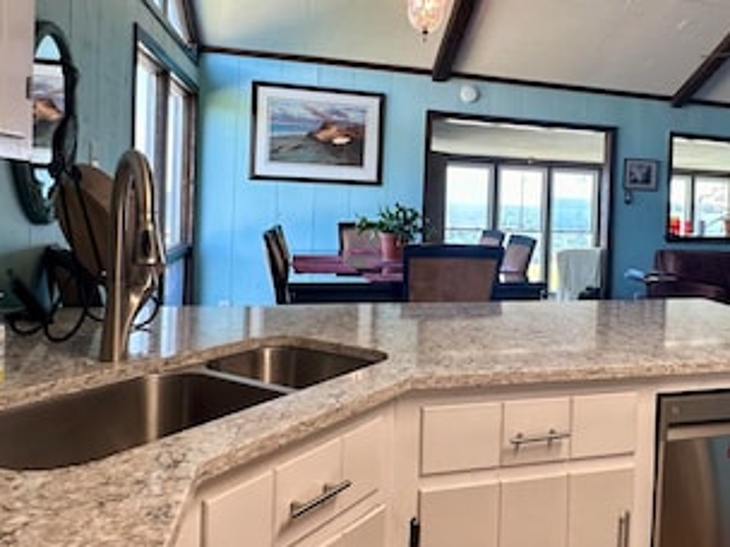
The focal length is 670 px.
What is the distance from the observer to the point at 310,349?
70.5 inches

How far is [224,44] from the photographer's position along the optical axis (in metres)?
5.59

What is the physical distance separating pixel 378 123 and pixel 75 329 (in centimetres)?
437

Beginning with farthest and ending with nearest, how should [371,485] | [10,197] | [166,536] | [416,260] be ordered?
[416,260] → [10,197] → [371,485] → [166,536]

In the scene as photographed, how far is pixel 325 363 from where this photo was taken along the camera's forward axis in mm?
1760

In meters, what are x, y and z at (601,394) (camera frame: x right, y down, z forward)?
(0.56, 0.28, 1.51)

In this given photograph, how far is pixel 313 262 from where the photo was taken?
4.69m

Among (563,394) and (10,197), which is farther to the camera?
(10,197)

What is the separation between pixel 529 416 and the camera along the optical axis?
149 cm

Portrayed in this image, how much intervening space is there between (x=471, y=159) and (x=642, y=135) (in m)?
2.08

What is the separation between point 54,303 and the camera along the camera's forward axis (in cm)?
211

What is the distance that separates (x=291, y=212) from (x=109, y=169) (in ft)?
10.0

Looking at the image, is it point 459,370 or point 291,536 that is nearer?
point 291,536

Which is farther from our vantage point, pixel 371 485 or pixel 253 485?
pixel 371 485

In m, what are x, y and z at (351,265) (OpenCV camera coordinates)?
(-0.05, -0.07, 4.57)

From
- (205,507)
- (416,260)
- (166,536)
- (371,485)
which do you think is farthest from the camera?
(416,260)

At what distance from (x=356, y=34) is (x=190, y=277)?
2390 millimetres

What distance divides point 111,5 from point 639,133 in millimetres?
4957

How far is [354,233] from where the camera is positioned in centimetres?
567

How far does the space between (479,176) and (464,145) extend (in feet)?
5.10

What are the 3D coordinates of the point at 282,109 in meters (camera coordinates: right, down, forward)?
(-0.64, -1.40, 5.78)

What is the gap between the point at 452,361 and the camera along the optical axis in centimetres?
154

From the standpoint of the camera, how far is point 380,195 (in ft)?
19.5
